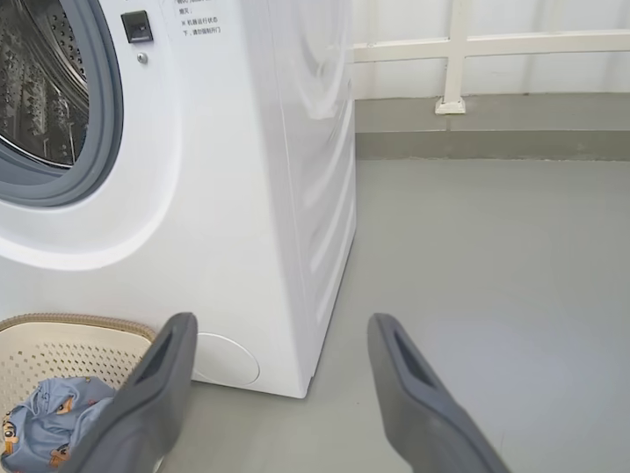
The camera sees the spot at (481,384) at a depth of 57.9 centimeters.
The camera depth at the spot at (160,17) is 31.4 centimeters.
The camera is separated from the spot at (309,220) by 48.9 centimeters.
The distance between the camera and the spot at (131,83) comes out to 35.3 centimeters.
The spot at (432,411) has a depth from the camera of 7.6 centimeters.
